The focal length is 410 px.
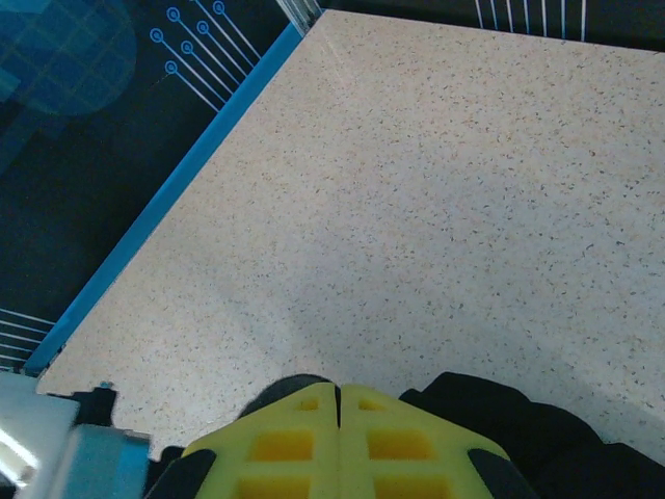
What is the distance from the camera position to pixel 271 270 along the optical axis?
0.443 metres

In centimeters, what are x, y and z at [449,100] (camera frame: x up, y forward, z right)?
(15.8, 41.8, 11.9)

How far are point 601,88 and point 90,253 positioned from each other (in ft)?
2.234

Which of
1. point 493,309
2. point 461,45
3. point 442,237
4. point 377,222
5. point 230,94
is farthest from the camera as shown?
point 230,94

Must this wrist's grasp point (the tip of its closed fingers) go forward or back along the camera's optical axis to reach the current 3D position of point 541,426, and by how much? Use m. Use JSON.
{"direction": "forward", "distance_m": 0.139}

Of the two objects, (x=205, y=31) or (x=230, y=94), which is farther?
(x=230, y=94)

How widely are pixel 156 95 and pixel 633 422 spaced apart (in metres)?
0.643

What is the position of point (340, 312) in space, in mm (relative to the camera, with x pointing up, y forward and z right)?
(-55, 381, 6)

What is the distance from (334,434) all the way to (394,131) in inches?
16.11

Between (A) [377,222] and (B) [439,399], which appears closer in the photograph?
(B) [439,399]

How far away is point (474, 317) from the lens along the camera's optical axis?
1.047ft

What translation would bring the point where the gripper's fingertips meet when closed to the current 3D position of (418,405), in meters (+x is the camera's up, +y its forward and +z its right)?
(-0.062, 0.165, 0.052)

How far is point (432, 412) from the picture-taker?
253 mm

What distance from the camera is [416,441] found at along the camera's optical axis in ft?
0.233

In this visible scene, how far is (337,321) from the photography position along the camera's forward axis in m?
0.378

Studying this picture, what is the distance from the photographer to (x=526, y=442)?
0.230m

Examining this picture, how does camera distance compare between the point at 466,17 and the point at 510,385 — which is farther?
the point at 466,17

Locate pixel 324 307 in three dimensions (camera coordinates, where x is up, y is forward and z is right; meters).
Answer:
(-0.051, 0.391, -0.009)

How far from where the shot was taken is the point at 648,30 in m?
0.330

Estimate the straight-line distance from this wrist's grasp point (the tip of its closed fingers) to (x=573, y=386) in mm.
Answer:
243

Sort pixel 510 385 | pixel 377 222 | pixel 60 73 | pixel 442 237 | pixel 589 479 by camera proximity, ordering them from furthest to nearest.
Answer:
pixel 60 73 > pixel 377 222 > pixel 442 237 > pixel 510 385 > pixel 589 479

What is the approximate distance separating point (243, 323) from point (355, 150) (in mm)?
226

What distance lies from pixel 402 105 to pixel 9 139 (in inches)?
18.84

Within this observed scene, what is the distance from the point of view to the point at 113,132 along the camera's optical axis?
56.7 centimetres

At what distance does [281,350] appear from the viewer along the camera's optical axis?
395mm

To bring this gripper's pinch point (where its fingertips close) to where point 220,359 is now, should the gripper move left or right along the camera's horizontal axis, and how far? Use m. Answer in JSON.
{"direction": "left", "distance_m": 0.121}

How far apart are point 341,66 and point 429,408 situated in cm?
44.1
